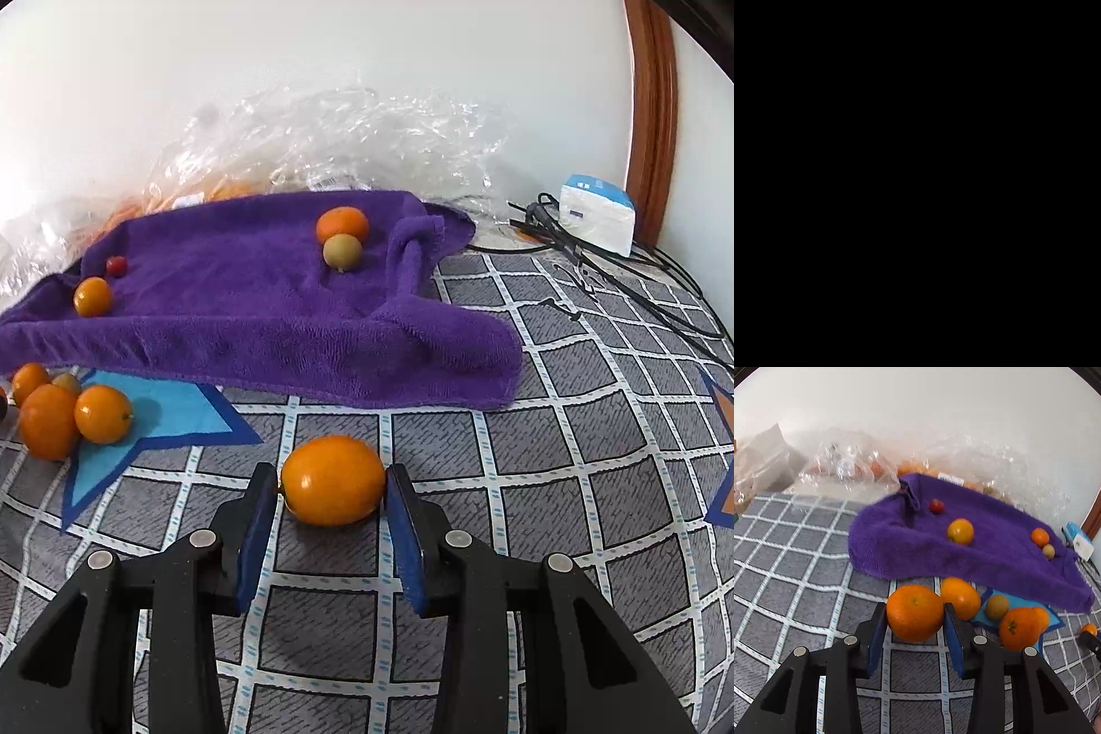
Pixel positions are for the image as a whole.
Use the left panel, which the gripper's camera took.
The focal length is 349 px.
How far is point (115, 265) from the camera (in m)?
0.277
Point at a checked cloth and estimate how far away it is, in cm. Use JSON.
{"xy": [578, 480], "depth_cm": 11.3}
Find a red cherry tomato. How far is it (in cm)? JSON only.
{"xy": [117, 266], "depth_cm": 27.7}
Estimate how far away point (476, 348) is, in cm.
13.9
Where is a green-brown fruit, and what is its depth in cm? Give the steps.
Position in the image: (342, 253)
Opposite edges: (322, 250), (362, 254)
Size in pixels = √((362 − 322)² + (254 − 250)²) = 40 px
True size ≈ 2.7 cm
Distance = focal length × true size / size in pixels = 349 × 2.7 / 40 = 23.6 cm
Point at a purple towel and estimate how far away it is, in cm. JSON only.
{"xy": [239, 316], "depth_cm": 15.1}
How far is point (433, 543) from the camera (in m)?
0.075
